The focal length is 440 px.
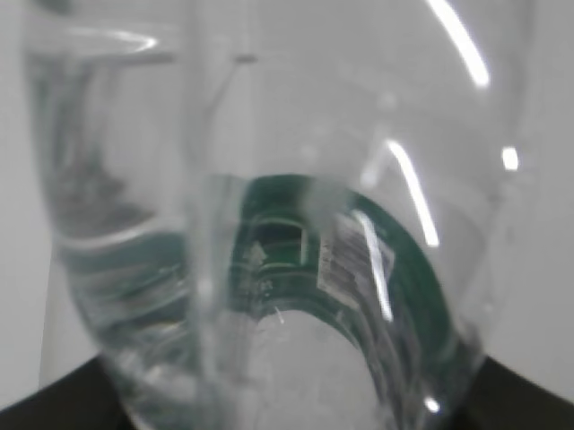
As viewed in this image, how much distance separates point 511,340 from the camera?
11.33 inches

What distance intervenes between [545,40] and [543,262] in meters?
0.150

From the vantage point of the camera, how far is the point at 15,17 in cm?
35.3

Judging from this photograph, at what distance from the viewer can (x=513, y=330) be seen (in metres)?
0.288

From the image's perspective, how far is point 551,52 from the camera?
299 millimetres

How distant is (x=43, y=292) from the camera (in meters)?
0.344

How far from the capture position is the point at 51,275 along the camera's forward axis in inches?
13.58

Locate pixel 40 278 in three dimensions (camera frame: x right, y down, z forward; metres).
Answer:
(-0.193, 0.062, 0.345)

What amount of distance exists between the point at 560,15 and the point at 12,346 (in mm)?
463

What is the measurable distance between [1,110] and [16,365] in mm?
199

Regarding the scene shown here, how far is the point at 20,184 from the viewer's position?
0.350m

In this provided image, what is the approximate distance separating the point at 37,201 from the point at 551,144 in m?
0.376

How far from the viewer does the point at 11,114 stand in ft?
1.156

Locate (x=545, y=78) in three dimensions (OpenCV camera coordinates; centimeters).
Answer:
(17.3, -8.1, 29.9)

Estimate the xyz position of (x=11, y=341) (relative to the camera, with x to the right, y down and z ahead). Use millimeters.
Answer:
(-214, 110, 341)

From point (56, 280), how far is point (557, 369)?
0.362 m

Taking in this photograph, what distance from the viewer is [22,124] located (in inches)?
13.87

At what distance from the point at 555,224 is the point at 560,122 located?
6.8cm
